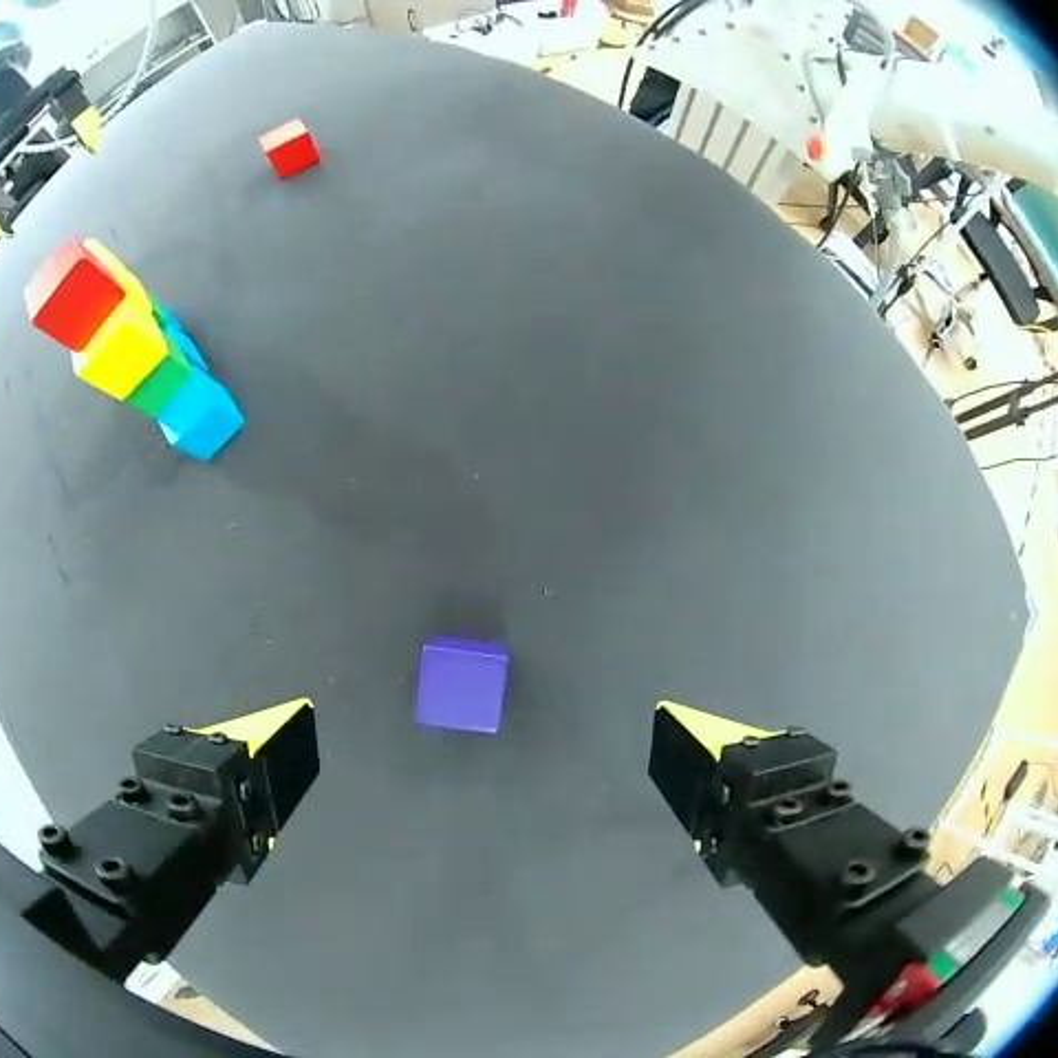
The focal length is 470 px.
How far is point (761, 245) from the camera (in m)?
0.202
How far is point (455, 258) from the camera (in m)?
0.208
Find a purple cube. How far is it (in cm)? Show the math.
Position in the image: (463, 671)
Opposite edges: (420, 679), (503, 689)
Apparent size = √((503 − 420)² + (689 − 679)²) = 84 px
True size ≈ 3.0 cm
Depth = focal length × true size ÷ apparent size = 470 × 3.0 ÷ 84 = 16.8 cm
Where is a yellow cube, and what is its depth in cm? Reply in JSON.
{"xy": [124, 351], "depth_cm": 12.6}
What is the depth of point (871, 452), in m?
0.187
